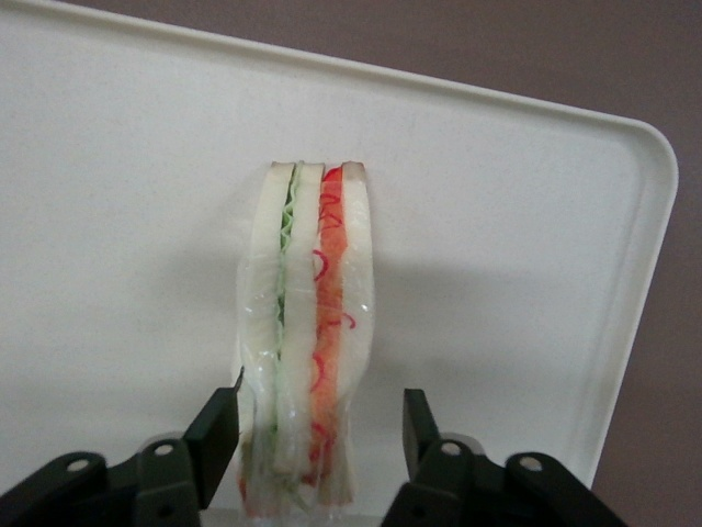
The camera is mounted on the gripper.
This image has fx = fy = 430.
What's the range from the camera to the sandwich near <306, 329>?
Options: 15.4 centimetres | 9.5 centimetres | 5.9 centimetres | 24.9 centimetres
15.4 centimetres
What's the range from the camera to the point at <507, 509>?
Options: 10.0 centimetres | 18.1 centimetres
10.0 centimetres
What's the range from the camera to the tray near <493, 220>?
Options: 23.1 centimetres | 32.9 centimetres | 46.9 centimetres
23.1 centimetres
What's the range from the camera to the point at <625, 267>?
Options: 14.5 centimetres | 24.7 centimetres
24.7 centimetres
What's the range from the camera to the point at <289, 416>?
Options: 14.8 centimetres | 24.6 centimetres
14.8 centimetres
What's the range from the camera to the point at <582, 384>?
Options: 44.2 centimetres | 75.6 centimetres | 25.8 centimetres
25.8 centimetres
